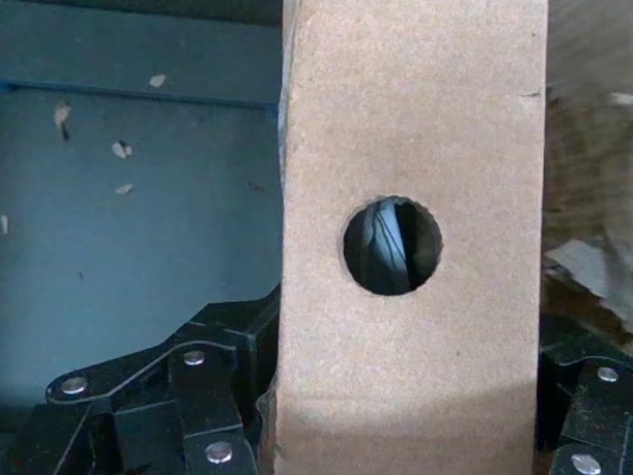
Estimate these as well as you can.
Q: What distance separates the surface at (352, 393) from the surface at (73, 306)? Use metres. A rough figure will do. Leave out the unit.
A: 0.24
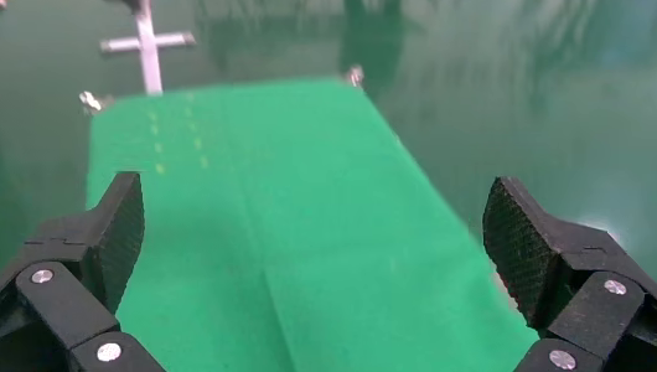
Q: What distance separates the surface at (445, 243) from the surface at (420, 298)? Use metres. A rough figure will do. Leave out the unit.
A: 0.11
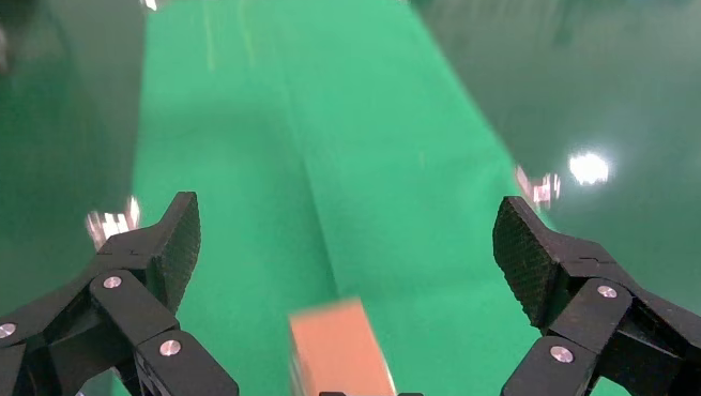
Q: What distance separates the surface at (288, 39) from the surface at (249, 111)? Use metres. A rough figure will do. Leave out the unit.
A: 0.20
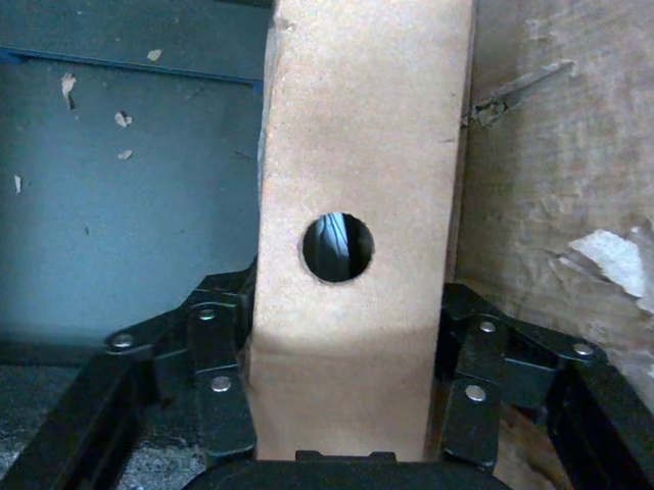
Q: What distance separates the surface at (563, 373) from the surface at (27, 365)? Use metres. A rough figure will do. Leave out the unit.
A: 0.28
